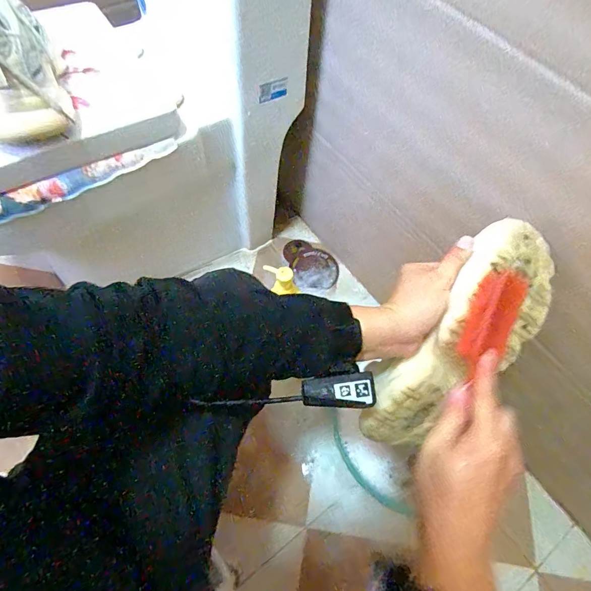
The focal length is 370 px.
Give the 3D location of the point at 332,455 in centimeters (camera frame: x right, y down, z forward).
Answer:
(7.3, 32.0, 73.9)

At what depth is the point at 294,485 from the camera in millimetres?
726

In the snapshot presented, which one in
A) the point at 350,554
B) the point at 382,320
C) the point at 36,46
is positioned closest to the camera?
the point at 382,320

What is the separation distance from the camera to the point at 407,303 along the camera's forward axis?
0.378 m

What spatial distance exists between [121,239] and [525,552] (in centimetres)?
94.8

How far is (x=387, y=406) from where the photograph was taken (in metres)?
0.406

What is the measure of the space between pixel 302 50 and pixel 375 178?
0.998 ft

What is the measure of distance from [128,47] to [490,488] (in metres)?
0.920

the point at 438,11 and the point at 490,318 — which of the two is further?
the point at 438,11

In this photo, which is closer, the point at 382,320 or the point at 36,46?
the point at 382,320

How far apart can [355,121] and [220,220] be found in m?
0.337

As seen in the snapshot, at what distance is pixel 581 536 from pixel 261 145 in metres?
0.954

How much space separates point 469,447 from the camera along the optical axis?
0.296m

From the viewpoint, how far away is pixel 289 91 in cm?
61.9

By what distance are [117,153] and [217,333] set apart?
36.5cm

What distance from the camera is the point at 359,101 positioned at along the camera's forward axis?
69.1cm

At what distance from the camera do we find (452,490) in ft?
0.938

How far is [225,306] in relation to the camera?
1.106 feet

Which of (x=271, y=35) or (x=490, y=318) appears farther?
(x=271, y=35)

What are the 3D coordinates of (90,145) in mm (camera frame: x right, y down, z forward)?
(-277, -202, 498)

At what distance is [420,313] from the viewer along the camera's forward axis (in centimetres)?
37.3

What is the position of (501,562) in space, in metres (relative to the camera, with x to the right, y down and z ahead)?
(0.382, 0.493, 0.683)

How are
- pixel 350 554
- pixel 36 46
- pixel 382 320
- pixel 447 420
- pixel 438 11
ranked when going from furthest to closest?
pixel 350 554
pixel 438 11
pixel 36 46
pixel 382 320
pixel 447 420
